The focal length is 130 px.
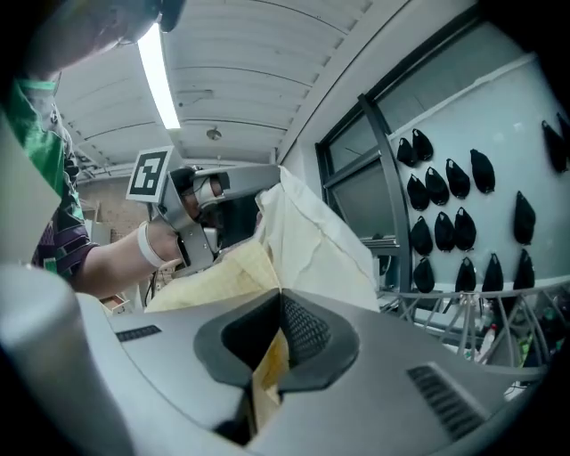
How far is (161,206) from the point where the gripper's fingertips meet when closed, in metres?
0.14

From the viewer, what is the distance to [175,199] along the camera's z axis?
0.12m

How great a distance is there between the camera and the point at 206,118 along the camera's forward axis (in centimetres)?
149.6

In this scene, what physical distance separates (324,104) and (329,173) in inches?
36.04

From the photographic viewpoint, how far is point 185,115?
1.34 meters

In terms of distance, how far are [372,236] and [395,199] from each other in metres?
0.64

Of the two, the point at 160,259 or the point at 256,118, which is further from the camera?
the point at 256,118

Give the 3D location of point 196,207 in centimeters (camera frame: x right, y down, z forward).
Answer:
(-9.6, -1.8, 13.8)

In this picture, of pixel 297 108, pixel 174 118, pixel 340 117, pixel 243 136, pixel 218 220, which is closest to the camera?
pixel 218 220

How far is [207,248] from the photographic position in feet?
0.47

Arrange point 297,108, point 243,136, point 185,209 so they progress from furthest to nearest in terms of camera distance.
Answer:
point 243,136 > point 297,108 > point 185,209

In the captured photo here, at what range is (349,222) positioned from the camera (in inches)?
64.89

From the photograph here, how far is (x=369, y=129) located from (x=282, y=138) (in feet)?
4.74

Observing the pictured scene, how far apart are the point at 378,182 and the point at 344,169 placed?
0.41 metres

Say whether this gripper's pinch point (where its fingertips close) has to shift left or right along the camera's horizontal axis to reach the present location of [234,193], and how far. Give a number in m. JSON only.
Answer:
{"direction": "left", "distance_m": 0.043}

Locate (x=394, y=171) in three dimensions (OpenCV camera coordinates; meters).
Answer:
(0.888, -0.407, 0.835)

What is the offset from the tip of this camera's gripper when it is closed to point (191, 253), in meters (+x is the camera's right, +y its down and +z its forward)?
(-0.097, -0.018, 0.033)

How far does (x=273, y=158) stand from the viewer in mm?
2454

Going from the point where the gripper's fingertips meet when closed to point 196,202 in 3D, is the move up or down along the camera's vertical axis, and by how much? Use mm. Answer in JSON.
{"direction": "up", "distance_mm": 76}

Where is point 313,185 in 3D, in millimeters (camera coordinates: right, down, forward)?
(445, -505, 1743)

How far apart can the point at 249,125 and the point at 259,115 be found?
243 mm

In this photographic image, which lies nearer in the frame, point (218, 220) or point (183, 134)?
point (218, 220)

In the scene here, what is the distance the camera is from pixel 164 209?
0.376 ft

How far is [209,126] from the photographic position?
1681 millimetres

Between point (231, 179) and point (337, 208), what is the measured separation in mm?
1783

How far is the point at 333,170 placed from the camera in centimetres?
183.2
